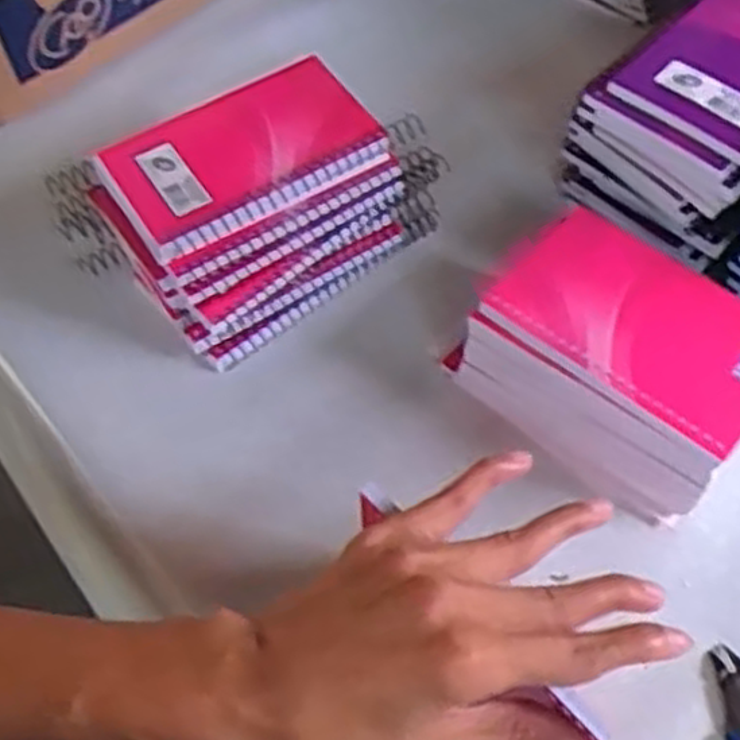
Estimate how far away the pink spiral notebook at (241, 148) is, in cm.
50.7
